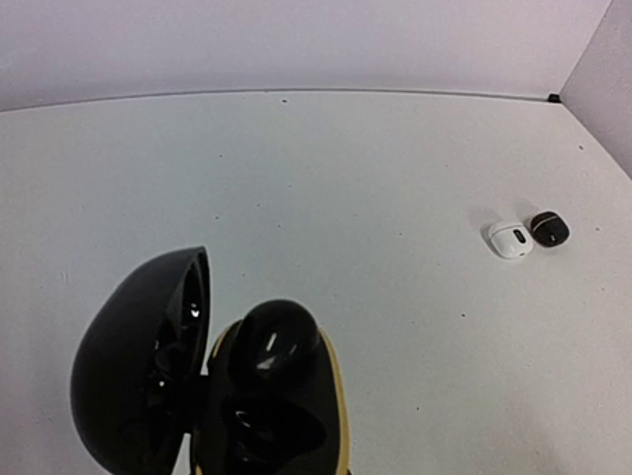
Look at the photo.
Q: If this shot were displayed unmirrored, unlike a selfie preview, is the glossy black earbud at x=276, y=340 on the left or right of the lid at x=140, y=355? Answer in JSON.
A: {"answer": "right"}
Q: As the camera sees it, on which side, right or left, is the lid at x=140, y=355 free to be touched without a sideways swipe also catching the glossy black earbud at x=276, y=340? Answer in JSON.
A: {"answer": "left"}
